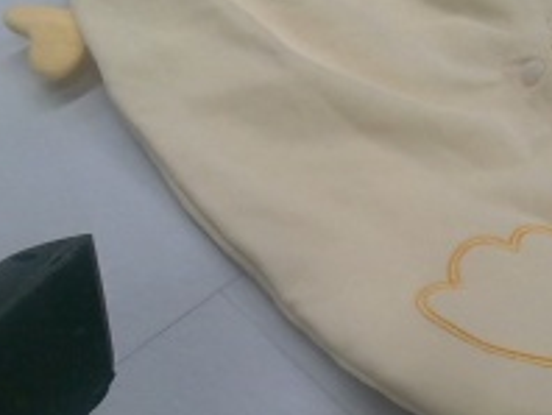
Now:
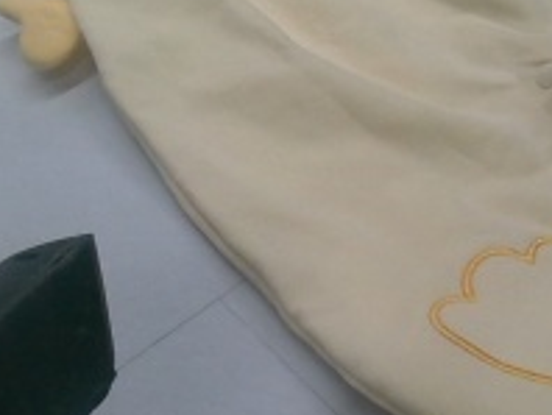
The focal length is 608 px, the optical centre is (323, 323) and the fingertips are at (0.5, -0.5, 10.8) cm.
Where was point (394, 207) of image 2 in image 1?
[384, 201]
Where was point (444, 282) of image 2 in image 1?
[431, 270]
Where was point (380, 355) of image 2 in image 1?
[370, 338]
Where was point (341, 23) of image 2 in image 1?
[333, 28]
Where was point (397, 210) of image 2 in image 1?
[387, 204]
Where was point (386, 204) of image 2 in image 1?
[376, 199]
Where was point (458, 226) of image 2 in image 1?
[445, 218]
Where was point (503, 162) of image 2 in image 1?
[488, 156]
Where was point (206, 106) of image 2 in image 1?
[204, 110]
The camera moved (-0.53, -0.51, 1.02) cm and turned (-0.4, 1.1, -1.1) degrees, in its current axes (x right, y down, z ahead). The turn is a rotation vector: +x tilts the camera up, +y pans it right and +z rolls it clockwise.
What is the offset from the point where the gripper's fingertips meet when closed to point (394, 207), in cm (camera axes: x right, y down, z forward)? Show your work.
Same point in image 1: (384, 201)
Lens distortion: small
Corrected for the turn = (384, 201) rotated by (0.4, -1.1, 1.1) degrees = (375, 198)
Parallax in x = 375 - 394 = -19 px
Pixels from centre = 375 - 323 = 52 px
Depth = (focal length * move right - pixels from centre * move ahead) / parallax = (608 * (-0.53) - 52 * 1.02) / (-19) = (-322.24 - 53.04) / (-19) = -375.28 / (-19) = 19.8 cm
Right of the camera = (x - centre x) * depth / focal length = (394 - 323) * 19.8 / 608 = 2.3 cm
Down from the camera = (y - centre y) * depth / focal length = (207 - 323) * 19.8 / 608 = -3.8 cm
From the fingertips = (right, down, depth) - fingertips = (2.3, -3.8, 19.8) - (0.5, -0.5, 10.8) = (1.8, -3.3, 9.0) cm
Would the fingertips close on that exact spot? no
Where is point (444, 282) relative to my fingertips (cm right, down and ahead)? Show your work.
Same point in image 1: (431, 270)
Lens distortion: small
Corrected for the turn = (431, 270) rotated by (0.4, -1.1, 1.1) degrees = (420, 268)
Parallax in x = 420 - 444 = -24 px
Pixels from centre = 420 - 323 = 97 px
Depth = (focal length * move right - pixels from centre * move ahead) / parallax = (608 * (-0.53) - 97 * 1.02) / (-24) = (-322.24 - 98.94) / (-24) = -421.18 / (-24) = 17.5 cm
Right of the camera = (x - centre x) * depth / focal length = (444 - 323) * 17.5 / 608 = 3.5 cm
Down from the camera = (y - centre y) * depth / focal length = (282 - 323) * 17.5 / 608 = -1.2 cm
From the fingertips = (right, down, depth) - fingertips = (3.5, -1.2, 17.5) - (0.5, -0.5, 10.8) = (3.0, -0.7, 6.7) cm
Would the fingertips close on that exact spot? no
